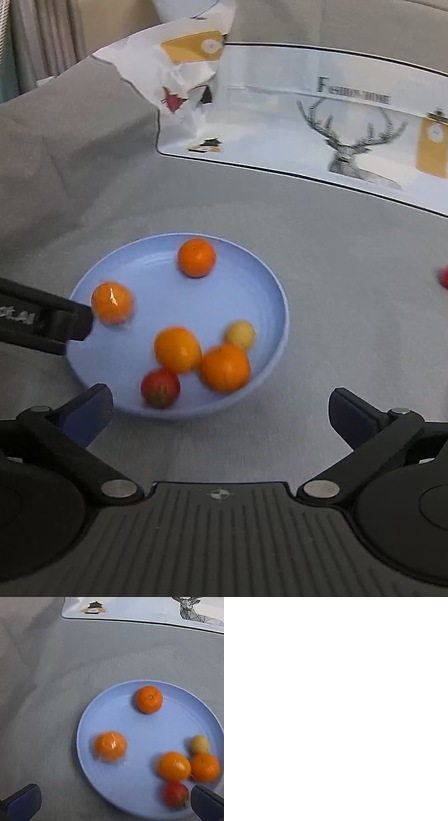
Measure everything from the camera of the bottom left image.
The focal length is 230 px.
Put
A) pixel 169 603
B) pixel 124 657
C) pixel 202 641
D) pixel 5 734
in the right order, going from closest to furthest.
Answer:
1. pixel 5 734
2. pixel 124 657
3. pixel 202 641
4. pixel 169 603

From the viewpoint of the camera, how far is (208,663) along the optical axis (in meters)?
0.412

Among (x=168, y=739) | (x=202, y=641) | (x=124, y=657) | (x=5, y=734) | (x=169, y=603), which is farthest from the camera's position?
(x=169, y=603)

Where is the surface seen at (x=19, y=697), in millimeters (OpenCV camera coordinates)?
(-127, -17, 298)

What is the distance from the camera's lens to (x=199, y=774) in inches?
9.94

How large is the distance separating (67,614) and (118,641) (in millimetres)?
149

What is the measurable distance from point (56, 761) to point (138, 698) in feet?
0.459

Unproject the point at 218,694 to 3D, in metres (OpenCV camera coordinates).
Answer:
(0.181, -0.027, 0.365)

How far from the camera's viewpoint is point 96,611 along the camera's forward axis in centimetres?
49.8

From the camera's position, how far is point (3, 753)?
0.258 m

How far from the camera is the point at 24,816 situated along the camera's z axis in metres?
0.107

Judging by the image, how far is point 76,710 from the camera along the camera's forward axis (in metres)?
0.328

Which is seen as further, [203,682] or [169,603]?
[169,603]

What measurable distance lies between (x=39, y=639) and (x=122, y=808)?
28.3 centimetres

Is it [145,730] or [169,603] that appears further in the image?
[169,603]

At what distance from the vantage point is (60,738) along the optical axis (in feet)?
0.976

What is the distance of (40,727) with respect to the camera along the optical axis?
0.304 metres

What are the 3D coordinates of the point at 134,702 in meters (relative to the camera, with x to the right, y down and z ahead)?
(0.032, -0.009, 0.333)

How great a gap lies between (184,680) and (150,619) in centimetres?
19.2

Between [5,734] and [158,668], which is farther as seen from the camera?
[158,668]

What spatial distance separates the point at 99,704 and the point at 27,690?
0.109 m

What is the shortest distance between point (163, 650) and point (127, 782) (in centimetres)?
26.8

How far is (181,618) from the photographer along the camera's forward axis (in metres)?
0.500
